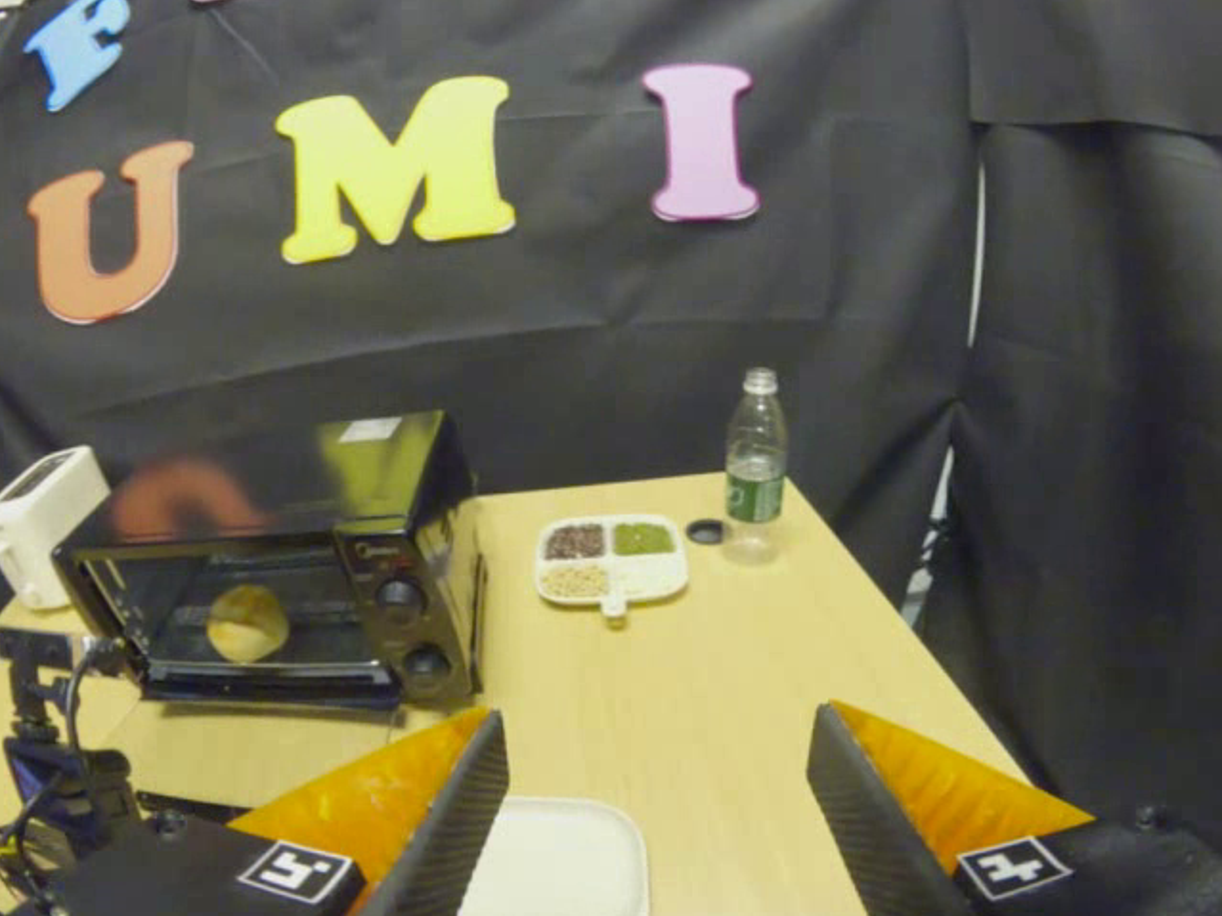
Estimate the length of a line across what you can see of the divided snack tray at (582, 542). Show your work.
Physical size ≈ 15.4 cm
Opposite edges: (535, 564), (682, 555)
Apparent size = sqrt((682 - 535)^2 + (564 - 555)^2) = 147 px
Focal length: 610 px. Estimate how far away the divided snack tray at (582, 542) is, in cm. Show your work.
Distance = focal length * physical size / apparent size = 610 * 15.4 / 147 = 63.9 cm
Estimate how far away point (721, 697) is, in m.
0.469
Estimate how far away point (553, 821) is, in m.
0.360
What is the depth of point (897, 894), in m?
0.073
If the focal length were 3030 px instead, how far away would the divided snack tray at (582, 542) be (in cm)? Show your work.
Distance = focal length * physical size / apparent size = 3030 * 15.4 / 147 = 317.4 cm
